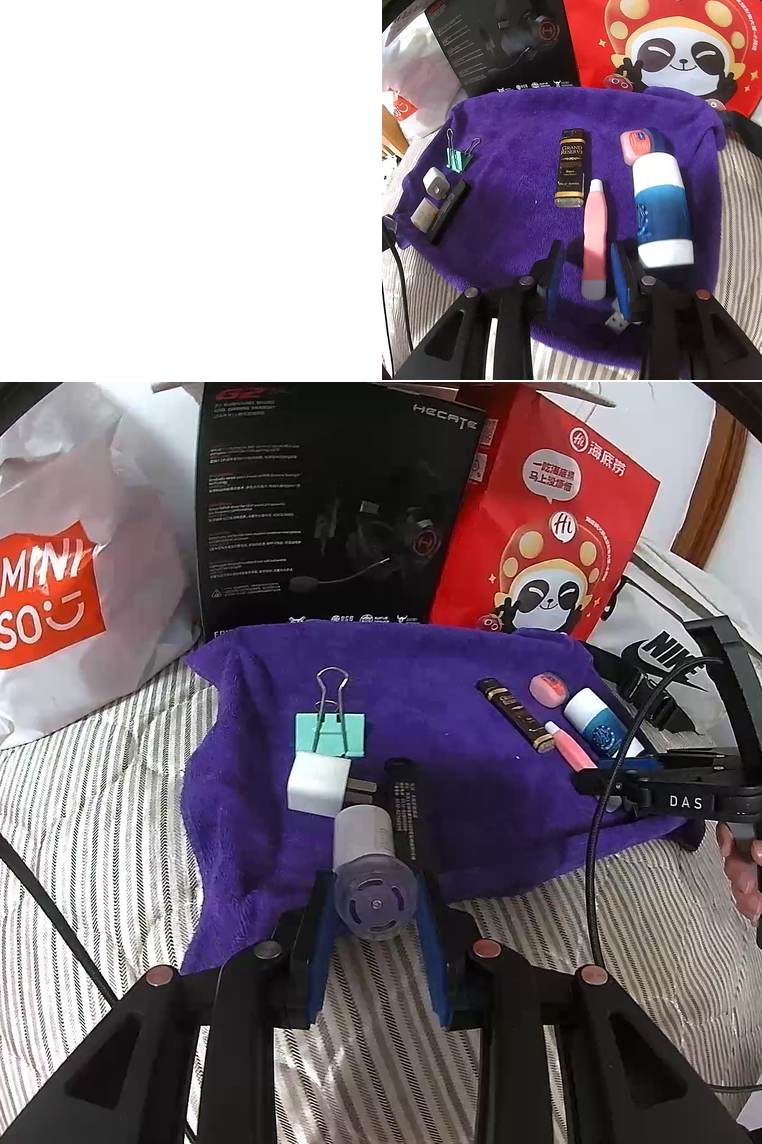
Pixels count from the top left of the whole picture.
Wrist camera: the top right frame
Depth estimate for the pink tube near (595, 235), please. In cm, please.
roughly 12.1 cm
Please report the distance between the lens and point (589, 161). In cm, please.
roughly 16.1 cm
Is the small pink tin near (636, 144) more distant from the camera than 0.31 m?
nope
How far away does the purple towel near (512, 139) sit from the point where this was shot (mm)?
roughly 200 mm
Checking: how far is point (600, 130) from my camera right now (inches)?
roughly 6.9 in
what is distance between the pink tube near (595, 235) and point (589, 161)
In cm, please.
roughly 6.9 cm
